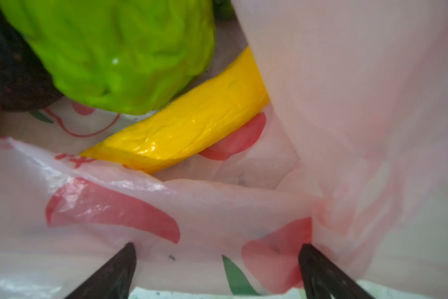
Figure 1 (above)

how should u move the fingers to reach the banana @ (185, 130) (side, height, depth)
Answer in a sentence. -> Your fingertips get to the banana @ (185, 130) if you move the hand 1.5 cm to the left, 6.2 cm up and 1.8 cm forward.
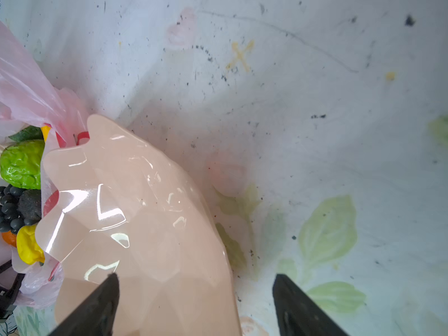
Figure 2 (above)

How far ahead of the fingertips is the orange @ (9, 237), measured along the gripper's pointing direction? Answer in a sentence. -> Projected onto the approach axis, the distance from the fingertips to the orange @ (9, 237) comes to 20.5 cm.
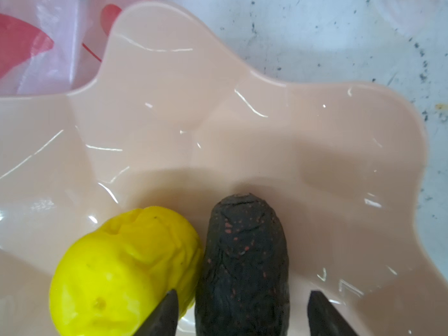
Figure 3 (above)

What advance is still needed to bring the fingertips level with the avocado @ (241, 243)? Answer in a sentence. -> Looking down the gripper's axis, the fingertips are behind the avocado @ (241, 243) by 1.3 cm.
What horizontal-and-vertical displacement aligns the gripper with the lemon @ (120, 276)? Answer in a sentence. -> For the TCP to aim directly at the lemon @ (120, 276), the required in-plane correction is 4.8 cm to the left and 1.7 cm up.
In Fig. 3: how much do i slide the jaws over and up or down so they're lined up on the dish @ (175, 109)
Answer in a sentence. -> The horizontal and vertical correction to target the dish @ (175, 109) is 3.3 cm to the left and 6.8 cm up.
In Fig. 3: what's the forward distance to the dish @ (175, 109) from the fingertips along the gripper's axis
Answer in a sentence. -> Projected onto the approach axis, the distance from the fingertips to the dish @ (175, 109) comes to 5.3 cm.
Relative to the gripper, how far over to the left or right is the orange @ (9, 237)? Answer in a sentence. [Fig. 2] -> Centering the tool tip on the orange @ (9, 237) calls for a sideways translation of 34.0 cm to the left.
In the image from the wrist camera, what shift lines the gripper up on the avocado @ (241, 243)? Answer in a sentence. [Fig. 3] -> In the plane normal to the approach direction, the tool must move to align with the avocado @ (241, 243) by 0.0 cm to the right and 2.0 cm up.
